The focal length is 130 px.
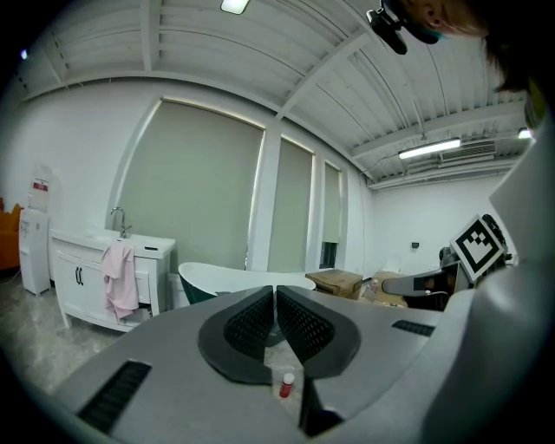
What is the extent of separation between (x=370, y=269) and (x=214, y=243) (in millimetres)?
3636

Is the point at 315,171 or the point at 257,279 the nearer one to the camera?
the point at 257,279

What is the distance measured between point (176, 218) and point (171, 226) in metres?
0.10

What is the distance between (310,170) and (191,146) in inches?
71.17

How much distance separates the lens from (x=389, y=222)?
2.64 meters

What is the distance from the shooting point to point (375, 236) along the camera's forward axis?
9.557 ft

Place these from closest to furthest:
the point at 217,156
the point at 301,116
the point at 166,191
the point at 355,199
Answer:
1. the point at 166,191
2. the point at 217,156
3. the point at 301,116
4. the point at 355,199

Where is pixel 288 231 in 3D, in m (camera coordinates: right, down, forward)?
(0.207, 0.121, 1.839)

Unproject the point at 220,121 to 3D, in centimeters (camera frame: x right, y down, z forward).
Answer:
(-68.6, -131.1, 138.1)

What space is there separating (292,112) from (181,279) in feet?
7.40

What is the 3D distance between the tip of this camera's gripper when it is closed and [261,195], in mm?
1445

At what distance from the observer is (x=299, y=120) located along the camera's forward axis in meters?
1.61

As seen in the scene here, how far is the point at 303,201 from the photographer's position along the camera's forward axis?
2.00 m

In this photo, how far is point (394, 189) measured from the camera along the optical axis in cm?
261.9

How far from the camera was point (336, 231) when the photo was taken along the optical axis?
229.6 centimetres

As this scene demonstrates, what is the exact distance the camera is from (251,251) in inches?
57.41

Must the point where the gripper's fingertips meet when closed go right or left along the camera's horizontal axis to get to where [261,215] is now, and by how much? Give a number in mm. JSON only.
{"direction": "left", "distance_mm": 148}

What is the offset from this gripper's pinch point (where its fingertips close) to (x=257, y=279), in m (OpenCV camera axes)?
(-0.179, 0.570, 1.244)

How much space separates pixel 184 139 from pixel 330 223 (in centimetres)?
245.7

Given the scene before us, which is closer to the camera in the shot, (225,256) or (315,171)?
(225,256)

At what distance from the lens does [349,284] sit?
118.3 cm

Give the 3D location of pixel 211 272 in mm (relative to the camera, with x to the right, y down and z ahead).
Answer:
(-595, 478, 1133)

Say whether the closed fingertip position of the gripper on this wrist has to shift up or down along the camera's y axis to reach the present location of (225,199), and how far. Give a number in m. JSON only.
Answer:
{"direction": "up", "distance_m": 0.314}

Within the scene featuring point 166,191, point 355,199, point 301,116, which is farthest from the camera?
point 355,199

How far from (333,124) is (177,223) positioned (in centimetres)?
262.2

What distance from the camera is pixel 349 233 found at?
2.33 m

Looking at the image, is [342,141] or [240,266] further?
[342,141]
